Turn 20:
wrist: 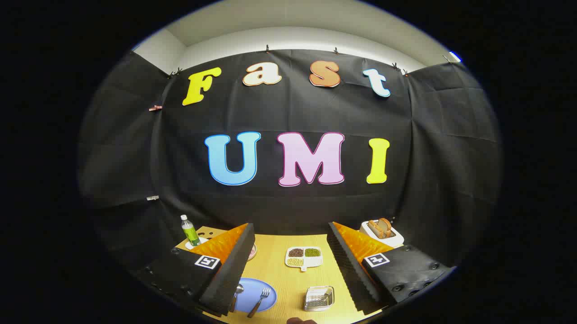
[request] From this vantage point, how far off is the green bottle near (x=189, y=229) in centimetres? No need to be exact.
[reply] I'd say 51 centimeters.
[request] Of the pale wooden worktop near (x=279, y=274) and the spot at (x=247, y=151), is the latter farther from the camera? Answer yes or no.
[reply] Yes.
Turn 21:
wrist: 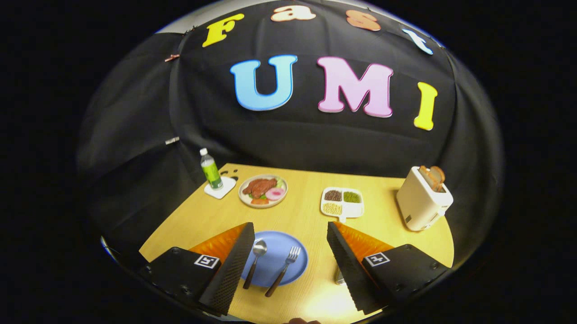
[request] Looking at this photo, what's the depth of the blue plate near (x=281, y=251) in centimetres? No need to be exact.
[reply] 33 centimeters or so.
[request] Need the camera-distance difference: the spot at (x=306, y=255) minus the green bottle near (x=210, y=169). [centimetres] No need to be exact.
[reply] Just about -24 centimeters.
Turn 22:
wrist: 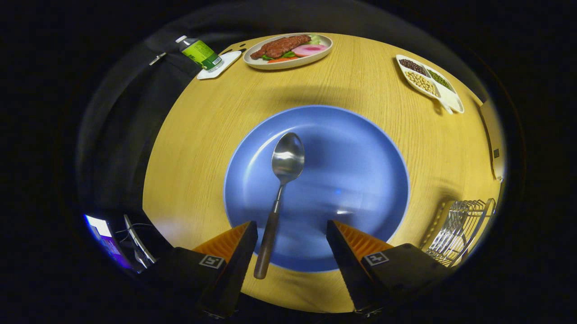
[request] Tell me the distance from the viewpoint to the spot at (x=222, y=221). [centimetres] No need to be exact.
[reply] The spot at (x=222, y=221) sits about 18 centimeters away.
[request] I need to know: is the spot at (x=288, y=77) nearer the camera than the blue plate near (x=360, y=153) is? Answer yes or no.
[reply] No.
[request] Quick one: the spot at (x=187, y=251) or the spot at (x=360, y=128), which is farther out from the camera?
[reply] the spot at (x=360, y=128)
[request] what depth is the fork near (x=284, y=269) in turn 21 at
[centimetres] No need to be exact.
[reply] I'd say 28 centimeters.
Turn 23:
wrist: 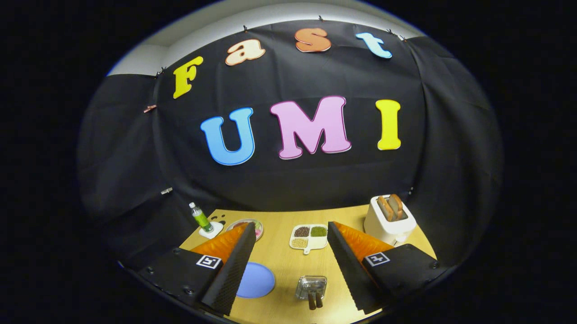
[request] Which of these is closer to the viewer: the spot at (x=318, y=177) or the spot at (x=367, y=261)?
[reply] Pretty sure it's the spot at (x=367, y=261).
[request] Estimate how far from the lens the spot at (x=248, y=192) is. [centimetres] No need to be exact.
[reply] 83 centimeters from the camera.
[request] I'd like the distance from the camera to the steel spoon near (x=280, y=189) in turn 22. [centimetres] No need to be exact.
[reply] It's roughly 16 centimeters from the lens.
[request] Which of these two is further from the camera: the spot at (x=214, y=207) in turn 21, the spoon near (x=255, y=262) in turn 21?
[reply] It would be the spot at (x=214, y=207) in turn 21.
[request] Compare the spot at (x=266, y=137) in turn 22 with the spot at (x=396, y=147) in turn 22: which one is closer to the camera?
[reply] The spot at (x=396, y=147) in turn 22 is in front.
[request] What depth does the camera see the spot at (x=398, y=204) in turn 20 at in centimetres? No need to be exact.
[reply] It's about 81 centimeters away.
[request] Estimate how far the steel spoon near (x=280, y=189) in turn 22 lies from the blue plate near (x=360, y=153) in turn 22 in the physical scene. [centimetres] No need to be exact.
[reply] 10 centimeters
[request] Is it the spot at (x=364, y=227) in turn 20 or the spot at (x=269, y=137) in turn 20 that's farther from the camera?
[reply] Probably the spot at (x=269, y=137) in turn 20.
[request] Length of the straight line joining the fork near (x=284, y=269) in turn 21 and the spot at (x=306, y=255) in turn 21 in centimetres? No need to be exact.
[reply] They're about 7 centimeters apart.
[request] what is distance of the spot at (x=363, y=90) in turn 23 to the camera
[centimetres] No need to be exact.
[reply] Somewhere near 56 centimeters.
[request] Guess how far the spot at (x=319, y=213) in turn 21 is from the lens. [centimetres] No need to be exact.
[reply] The spot at (x=319, y=213) in turn 21 sits about 48 centimeters away.
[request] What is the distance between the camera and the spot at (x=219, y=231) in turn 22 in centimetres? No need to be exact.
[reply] It's roughly 17 centimeters from the lens.
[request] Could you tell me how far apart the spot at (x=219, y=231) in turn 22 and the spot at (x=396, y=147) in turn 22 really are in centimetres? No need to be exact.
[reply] 25 centimeters or so.
